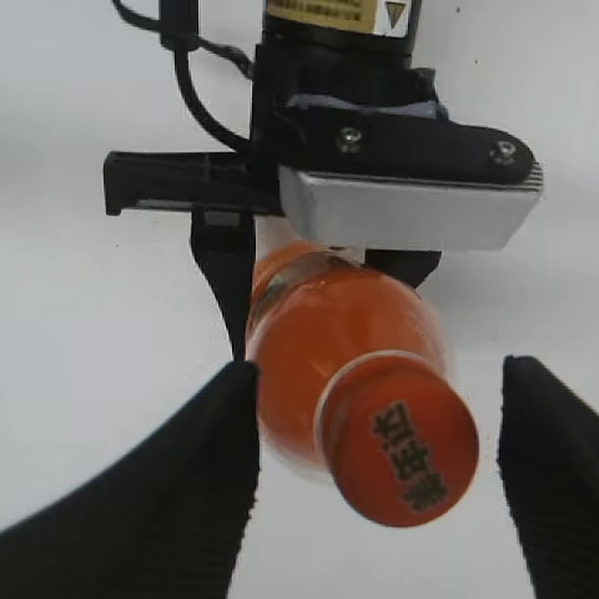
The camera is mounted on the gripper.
Distance between end-effector fingertips and the orange cap @ <407, 456> (inches)? Format: JSON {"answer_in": 0.4}
